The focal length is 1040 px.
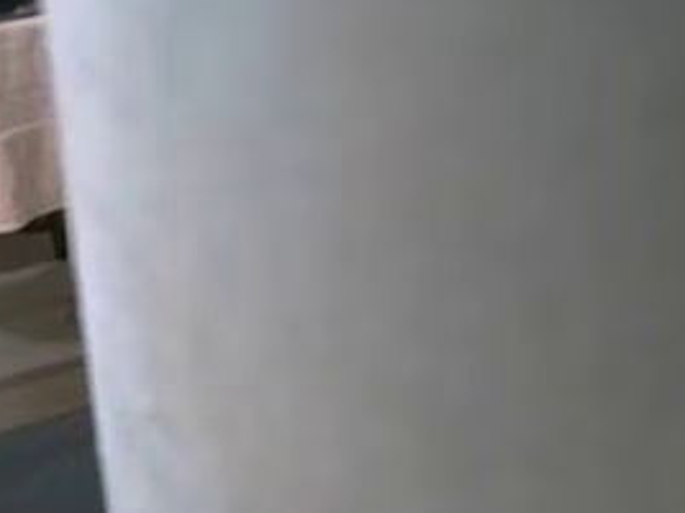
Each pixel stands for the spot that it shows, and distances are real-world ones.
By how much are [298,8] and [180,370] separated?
0.017 metres

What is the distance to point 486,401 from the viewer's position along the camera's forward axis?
44 millimetres

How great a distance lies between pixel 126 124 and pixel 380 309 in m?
0.013

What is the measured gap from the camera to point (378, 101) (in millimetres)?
40

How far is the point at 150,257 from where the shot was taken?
0.046 meters

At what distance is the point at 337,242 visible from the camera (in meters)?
0.042

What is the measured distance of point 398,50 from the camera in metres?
0.039

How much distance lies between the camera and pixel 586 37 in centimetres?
3.9

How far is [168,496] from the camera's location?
2.02 inches

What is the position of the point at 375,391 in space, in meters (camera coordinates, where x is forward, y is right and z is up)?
(0.044, 0.001, -0.006)

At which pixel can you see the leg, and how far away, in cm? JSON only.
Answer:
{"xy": [596, 319], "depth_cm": 4.2}

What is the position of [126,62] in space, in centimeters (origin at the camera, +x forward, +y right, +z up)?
(4.3, -0.9, 0.8)

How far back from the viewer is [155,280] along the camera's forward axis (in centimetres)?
4.6
